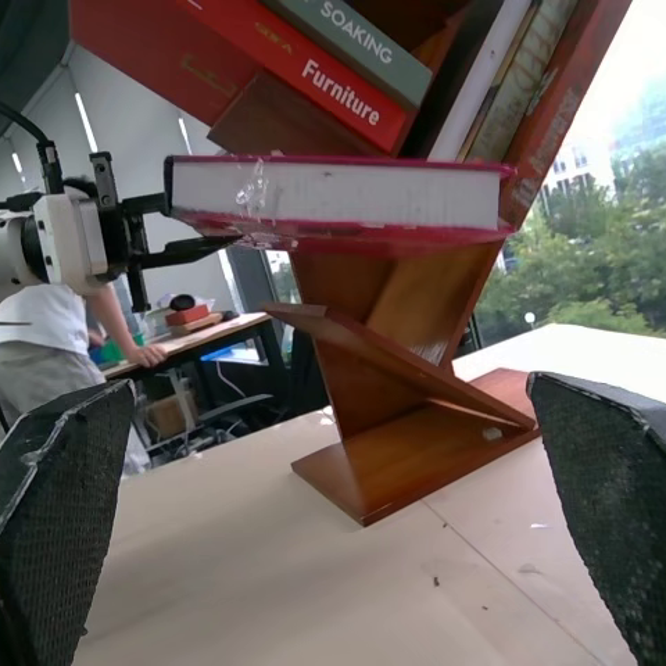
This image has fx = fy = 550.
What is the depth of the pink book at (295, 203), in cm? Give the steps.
Physical size ≈ 17.9 cm
Endpoints: (168, 200), (497, 209)
Size in pixels = √((497 - 168)² + (209 - 200)²) = 329 px
Distance from the camera = focal length × physical size / size in pixels = 550 × 17.9 / 329 = 29.9 cm
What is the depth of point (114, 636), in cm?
39.7
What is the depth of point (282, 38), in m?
0.368
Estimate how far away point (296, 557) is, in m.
0.421
